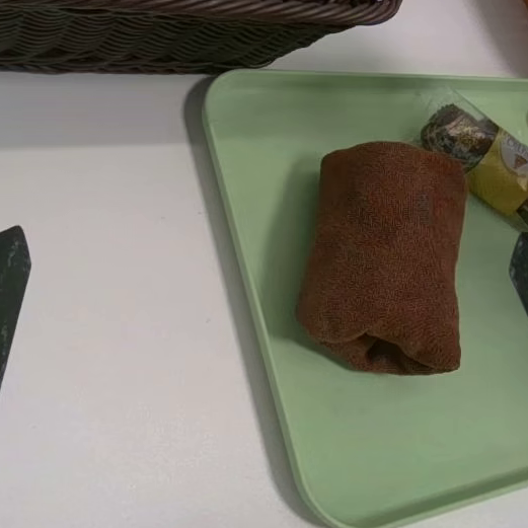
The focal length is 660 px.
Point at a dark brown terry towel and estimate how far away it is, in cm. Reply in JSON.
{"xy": [377, 296], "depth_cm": 31.0}
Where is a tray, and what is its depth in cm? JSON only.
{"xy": [408, 445], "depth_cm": 34.6}
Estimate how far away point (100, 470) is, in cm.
29.1
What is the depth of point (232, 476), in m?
0.310
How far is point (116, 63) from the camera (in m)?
0.365
